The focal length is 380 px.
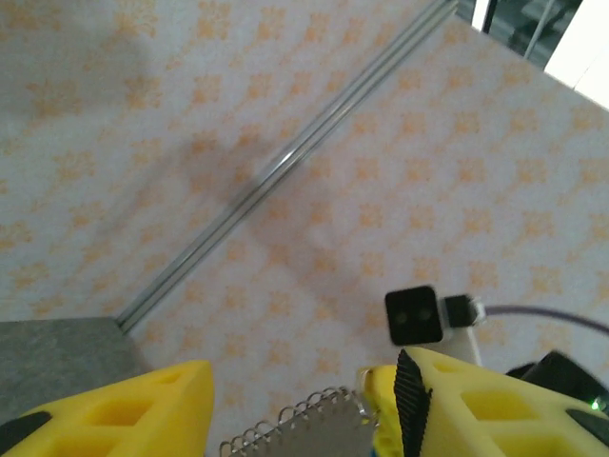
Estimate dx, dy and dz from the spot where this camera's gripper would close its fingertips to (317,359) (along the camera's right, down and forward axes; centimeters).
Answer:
(3.1, 20.6, 60.0)

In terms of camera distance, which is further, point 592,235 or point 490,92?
point 490,92

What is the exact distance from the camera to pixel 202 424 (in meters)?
0.09

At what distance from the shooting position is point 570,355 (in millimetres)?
584

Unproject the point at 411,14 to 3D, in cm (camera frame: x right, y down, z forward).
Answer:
(21.2, -40.7, 70.4)

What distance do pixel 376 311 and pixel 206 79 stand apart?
1.557ft

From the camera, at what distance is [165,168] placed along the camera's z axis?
0.57 m

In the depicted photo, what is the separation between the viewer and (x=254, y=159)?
0.71 metres

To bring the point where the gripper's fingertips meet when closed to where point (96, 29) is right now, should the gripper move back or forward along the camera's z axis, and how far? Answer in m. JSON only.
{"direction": "forward", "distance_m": 0.271}

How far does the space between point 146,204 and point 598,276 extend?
2.396ft

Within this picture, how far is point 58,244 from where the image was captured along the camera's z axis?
533 mm

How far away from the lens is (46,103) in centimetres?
38.3

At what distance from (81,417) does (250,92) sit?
563 millimetres

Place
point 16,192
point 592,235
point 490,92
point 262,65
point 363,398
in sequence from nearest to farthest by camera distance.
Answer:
point 363,398 → point 16,192 → point 262,65 → point 592,235 → point 490,92

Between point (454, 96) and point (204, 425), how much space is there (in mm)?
757

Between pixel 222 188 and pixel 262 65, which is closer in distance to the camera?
pixel 262 65

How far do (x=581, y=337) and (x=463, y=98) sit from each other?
1.487ft

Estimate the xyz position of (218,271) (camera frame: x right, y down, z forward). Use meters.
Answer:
(-0.170, 0.088, 0.780)

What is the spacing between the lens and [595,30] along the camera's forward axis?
1.78m

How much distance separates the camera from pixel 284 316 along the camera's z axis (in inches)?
28.56

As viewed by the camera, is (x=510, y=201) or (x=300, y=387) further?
(x=300, y=387)

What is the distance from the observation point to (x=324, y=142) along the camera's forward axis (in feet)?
2.51

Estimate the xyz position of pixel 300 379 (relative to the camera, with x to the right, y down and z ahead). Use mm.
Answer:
(1, 279, 695)

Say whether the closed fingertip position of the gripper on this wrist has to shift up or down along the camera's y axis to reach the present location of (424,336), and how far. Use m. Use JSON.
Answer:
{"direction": "down", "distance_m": 0.041}

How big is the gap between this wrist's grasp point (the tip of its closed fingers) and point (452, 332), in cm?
20.1

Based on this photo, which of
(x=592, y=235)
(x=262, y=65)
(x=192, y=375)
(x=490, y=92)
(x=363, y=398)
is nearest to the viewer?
(x=192, y=375)

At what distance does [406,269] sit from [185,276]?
453 mm
